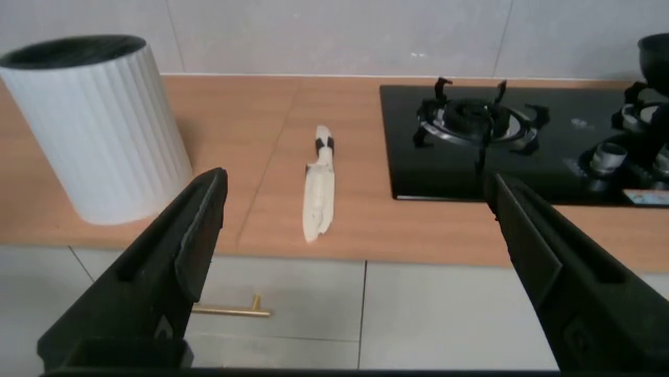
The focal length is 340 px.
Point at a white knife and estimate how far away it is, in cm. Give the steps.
Location: (318, 194)
Edges: (305, 183), (334, 184)
Span in the image = sqrt((334 - 305)**2 + (184 - 183)**2) = 29 px
Real span ~ 4.0 cm
Distance = focal length * real span / span in the image = 340 * 4.0 / 29 = 46.9 cm
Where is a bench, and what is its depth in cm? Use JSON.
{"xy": [241, 215], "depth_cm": 44.0}
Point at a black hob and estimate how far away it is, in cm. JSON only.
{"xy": [502, 147], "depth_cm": 56.8}
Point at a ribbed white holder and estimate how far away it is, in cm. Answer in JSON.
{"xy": [99, 126], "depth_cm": 36.2}
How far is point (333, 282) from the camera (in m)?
0.47
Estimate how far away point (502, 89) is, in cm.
71.3
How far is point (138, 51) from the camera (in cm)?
38.0
